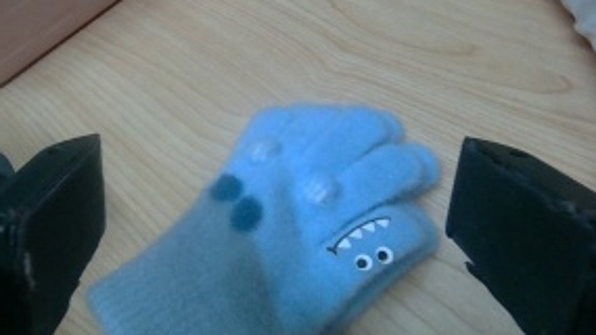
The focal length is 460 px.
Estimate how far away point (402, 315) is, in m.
0.152
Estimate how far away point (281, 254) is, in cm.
15.7
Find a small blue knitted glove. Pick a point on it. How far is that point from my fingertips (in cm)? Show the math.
Where the fingertips would meet: pixel (267, 168), depth: about 11.2 cm
Small blue knitted glove: pixel (304, 231), depth: about 16.3 cm
Ahead = object depth - fingertip depth = 16.3 - 11.2 = 5.1 cm
Right of the fingertips: about 1.7 cm
Down from the fingertips: about 2.5 cm
Total distance = sqrt(ahead^2 + right^2 + down^2) = sqrt(5.1^2 + 1.7^2 + 2.5^2) = 5.9 cm
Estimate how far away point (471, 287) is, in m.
0.151
